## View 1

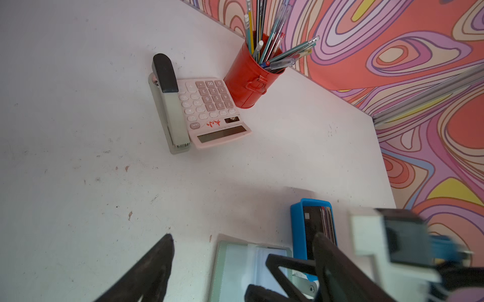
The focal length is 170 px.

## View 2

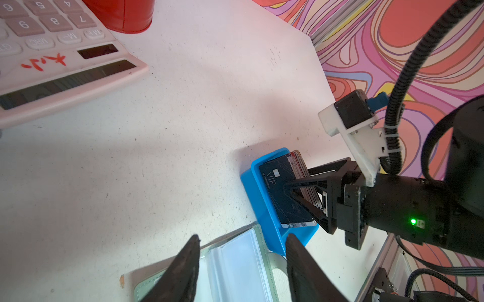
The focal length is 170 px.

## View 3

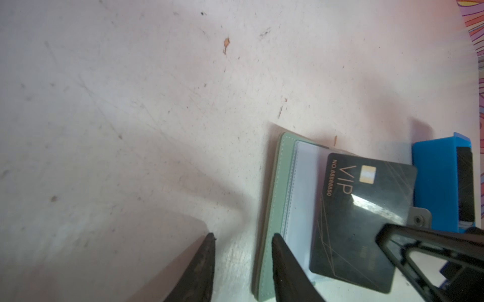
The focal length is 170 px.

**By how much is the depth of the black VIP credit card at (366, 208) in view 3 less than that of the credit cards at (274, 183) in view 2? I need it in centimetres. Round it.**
13 centimeters

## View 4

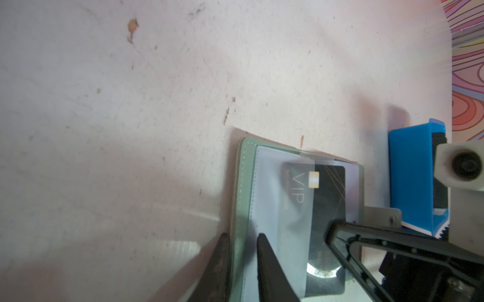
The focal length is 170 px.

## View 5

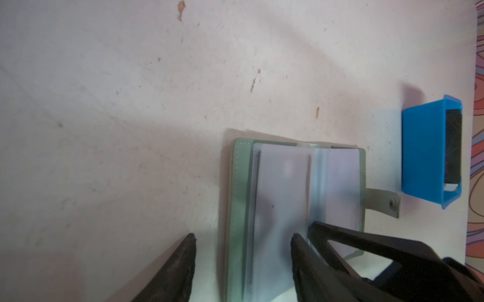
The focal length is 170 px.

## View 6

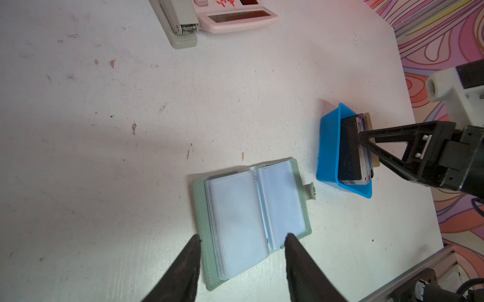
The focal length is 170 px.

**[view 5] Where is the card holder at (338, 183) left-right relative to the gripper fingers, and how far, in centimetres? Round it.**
right 9 centimeters

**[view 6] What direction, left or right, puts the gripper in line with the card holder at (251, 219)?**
right

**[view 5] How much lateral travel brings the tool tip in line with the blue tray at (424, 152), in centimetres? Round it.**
right 23 centimeters

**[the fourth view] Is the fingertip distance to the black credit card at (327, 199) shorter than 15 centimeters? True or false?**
true

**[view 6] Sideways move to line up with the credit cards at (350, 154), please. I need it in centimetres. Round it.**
right 17 centimeters

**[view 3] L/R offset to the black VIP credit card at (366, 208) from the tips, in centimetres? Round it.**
right 9 centimeters

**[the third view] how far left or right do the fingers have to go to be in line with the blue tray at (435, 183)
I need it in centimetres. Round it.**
right 25 centimeters

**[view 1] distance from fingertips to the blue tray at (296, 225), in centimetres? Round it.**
29 centimeters

